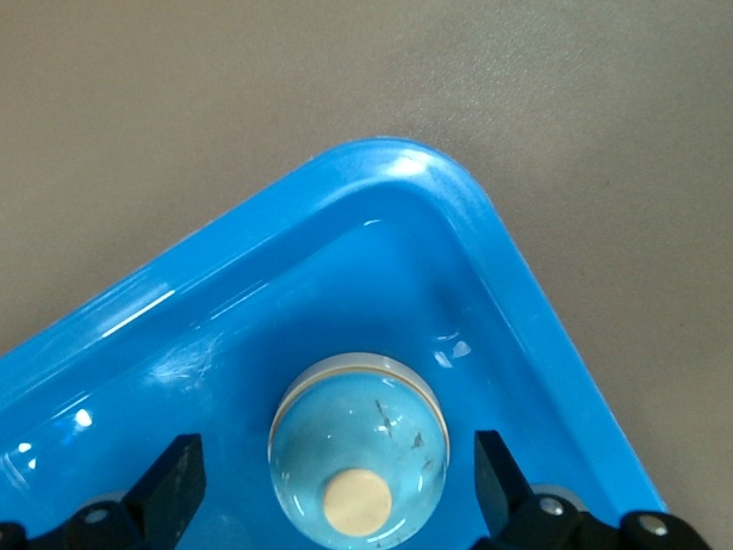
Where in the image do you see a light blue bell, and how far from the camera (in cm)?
(358, 450), 13.7 cm

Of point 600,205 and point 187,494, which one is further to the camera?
point 600,205

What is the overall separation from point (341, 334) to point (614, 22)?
147mm

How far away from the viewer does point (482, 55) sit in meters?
0.162

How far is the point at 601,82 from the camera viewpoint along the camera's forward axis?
16.3 cm

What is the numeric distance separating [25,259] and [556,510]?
19.1 centimetres

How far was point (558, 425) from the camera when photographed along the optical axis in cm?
14.9

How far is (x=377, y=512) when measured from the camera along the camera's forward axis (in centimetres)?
13.3

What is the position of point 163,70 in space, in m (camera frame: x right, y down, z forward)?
(-0.072, -0.072, 0.162)

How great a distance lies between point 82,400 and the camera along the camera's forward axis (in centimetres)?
16.8

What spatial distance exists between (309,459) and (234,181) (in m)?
0.098

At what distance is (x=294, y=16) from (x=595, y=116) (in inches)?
4.43

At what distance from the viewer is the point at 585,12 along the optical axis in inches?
6.30

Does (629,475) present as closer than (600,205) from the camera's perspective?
Yes

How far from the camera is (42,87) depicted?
0.163 meters

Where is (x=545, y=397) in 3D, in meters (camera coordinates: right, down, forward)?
(0.057, 0.039, 0.146)

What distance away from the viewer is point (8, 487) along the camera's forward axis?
173mm
